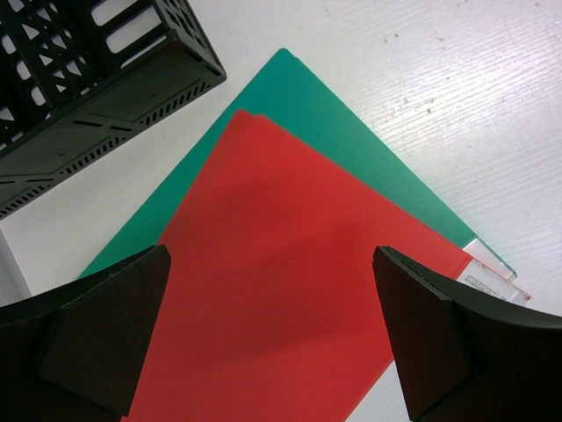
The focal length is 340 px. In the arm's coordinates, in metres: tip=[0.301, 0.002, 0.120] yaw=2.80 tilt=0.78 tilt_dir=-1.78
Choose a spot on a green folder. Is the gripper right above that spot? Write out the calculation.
Green folder: at (285, 92)
Spot straight below the gripper: (296, 220)
Gap right in the picture ≈ -0.009 m
Gap up in the picture ≈ 0.097 m
Picture right, in the arm's axes = (cos(yaw), sin(yaw)) = (cos(2.80), sin(2.80)) = (-0.942, 0.335)
Picture up, in the arm's axes = (-sin(yaw), cos(yaw)) = (-0.335, -0.942)
Move = gap right * picture right + gap up * picture up = -0.009 * (-0.942, 0.335) + 0.097 * (-0.335, -0.942) = (-0.024, -0.094) m
Goal = tip + move = (0.301, 0.002) + (-0.024, -0.094) = (0.277, -0.092) m
Distance to move = sqrt((-0.024)^2 + (-0.094)^2) = 0.097 m
Lined up (within 0.02 m)? 0.097 >= 0.02, so no
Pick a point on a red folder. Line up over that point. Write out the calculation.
Red folder: at (270, 334)
Spot straight below the gripper: (296, 220)
Gap right in the picture ≈ -0.020 m
Gap up in the picture ≈ -0.089 m
Picture right, in the arm's axes = (cos(yaw), sin(yaw)) = (cos(2.80), sin(2.80)) = (-0.942, 0.335)
Picture up, in the arm's axes = (-sin(yaw), cos(yaw)) = (-0.335, -0.942)
Move = gap right * picture right + gap up * picture up = -0.020 * (-0.942, 0.335) + (-0.089) * (-0.335, -0.942) = (0.049, 0.077) m
Goal = tip + move = (0.301, 0.002) + (0.049, 0.077) = (0.350, 0.079) m
Distance to move = sqrt(0.049^2 + 0.077^2) = 0.091 m
Lined up already (within 0.02 m)? 0.091 >= 0.02, so no
